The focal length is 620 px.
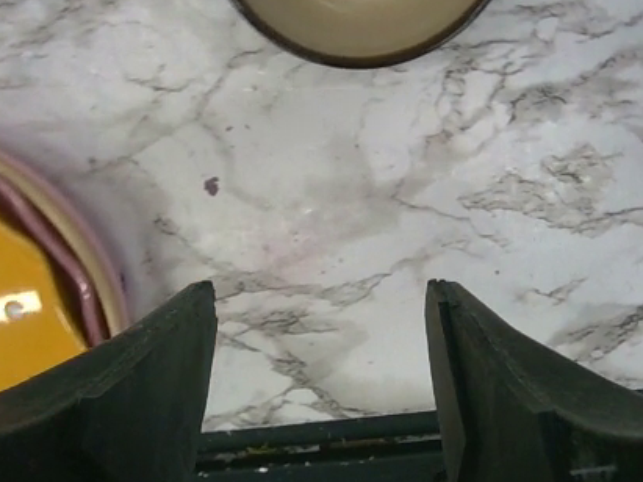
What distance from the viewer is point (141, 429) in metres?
0.099

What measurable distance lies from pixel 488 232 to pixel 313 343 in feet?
0.355

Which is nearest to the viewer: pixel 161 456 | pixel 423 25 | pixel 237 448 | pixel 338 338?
pixel 161 456

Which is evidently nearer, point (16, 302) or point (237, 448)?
point (16, 302)

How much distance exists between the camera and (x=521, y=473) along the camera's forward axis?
2.95 inches

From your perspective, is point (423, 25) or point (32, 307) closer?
point (423, 25)

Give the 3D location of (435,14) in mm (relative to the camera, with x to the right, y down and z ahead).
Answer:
(42, -83, 222)

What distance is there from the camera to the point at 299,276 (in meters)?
0.316

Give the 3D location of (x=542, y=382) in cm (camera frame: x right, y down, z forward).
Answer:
(3.1, 2.0, 8.5)

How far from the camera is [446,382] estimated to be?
130 millimetres

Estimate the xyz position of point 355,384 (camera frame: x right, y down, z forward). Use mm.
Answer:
(19, 77, 333)

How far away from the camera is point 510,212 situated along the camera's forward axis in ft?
0.956

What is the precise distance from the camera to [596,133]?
27.4 cm

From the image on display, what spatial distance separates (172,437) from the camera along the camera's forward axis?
4.55 inches

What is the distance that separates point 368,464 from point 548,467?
30.3 cm

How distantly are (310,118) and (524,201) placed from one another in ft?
0.359

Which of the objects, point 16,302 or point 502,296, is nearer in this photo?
point 16,302

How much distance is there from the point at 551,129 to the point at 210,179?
0.538 feet

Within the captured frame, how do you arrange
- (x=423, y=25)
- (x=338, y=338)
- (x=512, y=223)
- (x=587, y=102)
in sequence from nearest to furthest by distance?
1. (x=423, y=25)
2. (x=587, y=102)
3. (x=512, y=223)
4. (x=338, y=338)

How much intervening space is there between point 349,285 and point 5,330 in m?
0.163

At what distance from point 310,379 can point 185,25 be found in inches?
7.50

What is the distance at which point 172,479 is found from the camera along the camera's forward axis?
0.376 ft

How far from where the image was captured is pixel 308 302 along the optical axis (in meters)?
0.320
